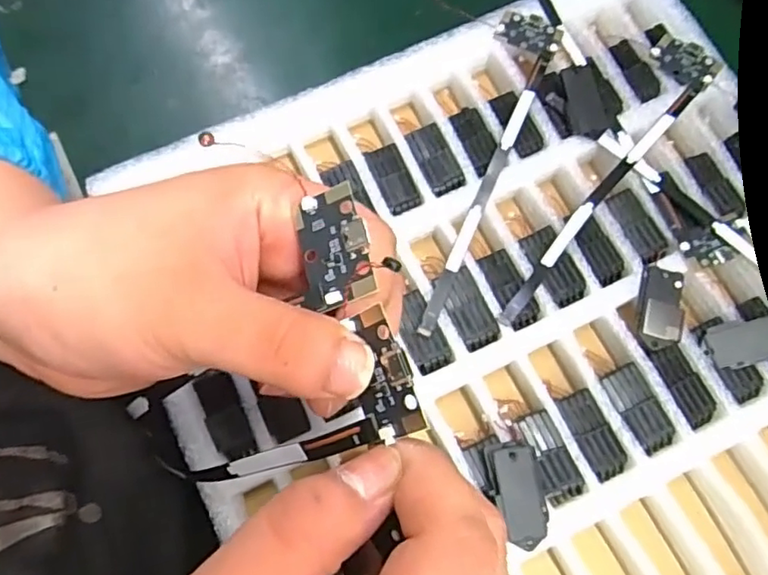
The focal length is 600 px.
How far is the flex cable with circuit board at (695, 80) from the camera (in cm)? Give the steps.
Edges: (714, 58), (500, 316)
Physical size ≈ 17.1 cm
Size in pixels = sqrt((714 - 500)^2 + (316 - 58)^2) = 335 px
Depth = focal length * physical size / size in pixels = 600 * 17.1 / 335 = 30.6 cm
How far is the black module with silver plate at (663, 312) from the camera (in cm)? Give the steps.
Edges: (655, 264), (655, 350)
Physical size ≈ 4.1 cm
Size in pixels = 350 - 264 = 86 px
Depth = focal length * physical size / size in pixels = 600 * 4.1 / 86 = 28.6 cm
